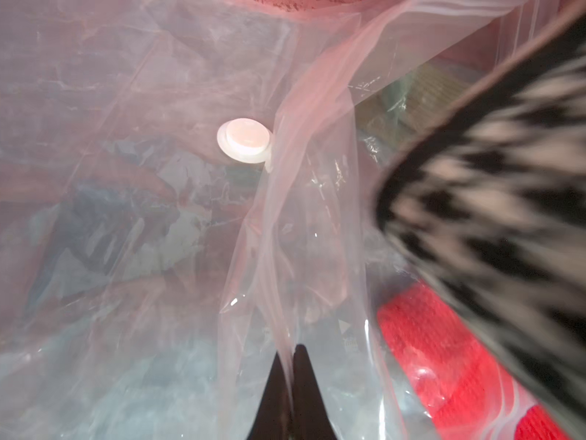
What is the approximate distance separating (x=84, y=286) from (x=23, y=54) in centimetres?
21.2

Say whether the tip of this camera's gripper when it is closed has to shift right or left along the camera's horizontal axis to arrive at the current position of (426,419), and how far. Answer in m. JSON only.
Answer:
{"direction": "right", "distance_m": 0.112}

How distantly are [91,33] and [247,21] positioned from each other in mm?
163

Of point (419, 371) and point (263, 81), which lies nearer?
point (419, 371)

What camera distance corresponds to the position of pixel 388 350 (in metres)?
0.219

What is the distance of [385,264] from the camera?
0.785 ft

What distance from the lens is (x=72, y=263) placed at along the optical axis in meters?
0.183

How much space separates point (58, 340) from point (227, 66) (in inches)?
10.54

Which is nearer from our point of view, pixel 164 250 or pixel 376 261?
pixel 164 250

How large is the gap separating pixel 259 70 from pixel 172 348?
0.267 metres

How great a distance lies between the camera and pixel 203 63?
0.852ft

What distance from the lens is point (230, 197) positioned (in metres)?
0.223

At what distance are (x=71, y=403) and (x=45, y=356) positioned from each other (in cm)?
3.5

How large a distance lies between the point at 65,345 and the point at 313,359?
0.623 feet

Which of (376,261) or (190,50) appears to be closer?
(376,261)

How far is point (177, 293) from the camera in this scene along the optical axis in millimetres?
193

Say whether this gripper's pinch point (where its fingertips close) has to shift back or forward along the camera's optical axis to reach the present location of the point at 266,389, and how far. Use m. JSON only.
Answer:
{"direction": "back", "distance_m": 0.023}

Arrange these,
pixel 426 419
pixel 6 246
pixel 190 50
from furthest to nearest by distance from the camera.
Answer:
pixel 190 50
pixel 426 419
pixel 6 246

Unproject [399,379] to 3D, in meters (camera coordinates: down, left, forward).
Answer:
(0.128, -0.091, 0.213)

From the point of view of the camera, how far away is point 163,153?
222 mm

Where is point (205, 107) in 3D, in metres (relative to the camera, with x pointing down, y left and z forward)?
(-0.105, 0.087, 0.245)

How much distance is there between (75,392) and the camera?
0.163 metres

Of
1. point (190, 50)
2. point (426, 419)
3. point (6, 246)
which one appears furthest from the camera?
point (190, 50)

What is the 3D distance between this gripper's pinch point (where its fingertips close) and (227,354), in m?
0.116

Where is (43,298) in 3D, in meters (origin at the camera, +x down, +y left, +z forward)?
(0.052, 0.176, 0.173)

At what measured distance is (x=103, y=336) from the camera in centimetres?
17.5

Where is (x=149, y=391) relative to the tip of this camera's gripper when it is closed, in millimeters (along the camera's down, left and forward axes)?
(62, 99, 76)
